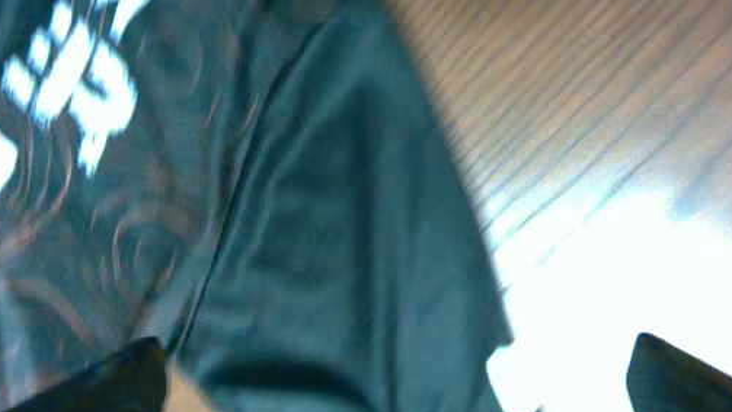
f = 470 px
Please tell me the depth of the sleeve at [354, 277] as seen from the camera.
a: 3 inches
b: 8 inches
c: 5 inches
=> b
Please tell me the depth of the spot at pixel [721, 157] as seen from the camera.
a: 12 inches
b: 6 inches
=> b
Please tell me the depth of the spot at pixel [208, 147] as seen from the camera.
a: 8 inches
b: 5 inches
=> a
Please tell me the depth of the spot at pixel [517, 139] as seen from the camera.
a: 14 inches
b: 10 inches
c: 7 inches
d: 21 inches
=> c
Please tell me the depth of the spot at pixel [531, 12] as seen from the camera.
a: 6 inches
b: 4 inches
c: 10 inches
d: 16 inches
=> a
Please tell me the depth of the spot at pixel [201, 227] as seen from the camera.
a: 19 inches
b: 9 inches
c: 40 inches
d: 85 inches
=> b
